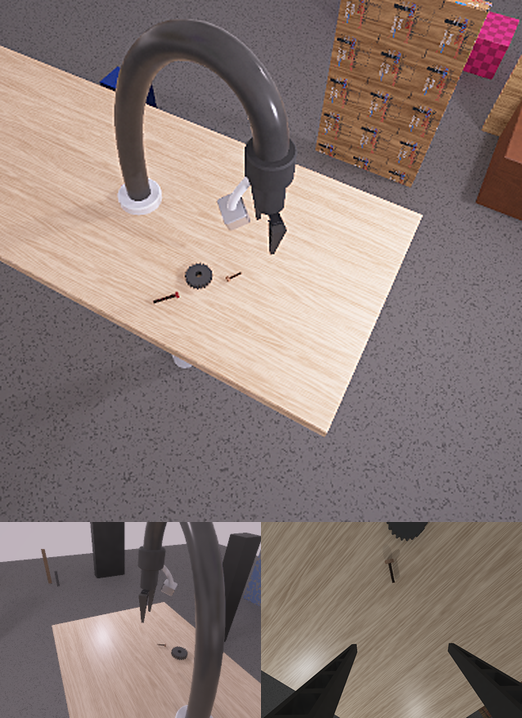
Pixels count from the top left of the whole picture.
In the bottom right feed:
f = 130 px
| the bolt near (391,568) axial distance ahead of gripper | 100 millimeters |
| lateral and vertical gripper move to the bolt near (391,568) | 9 millimeters left; 64 millimeters up |
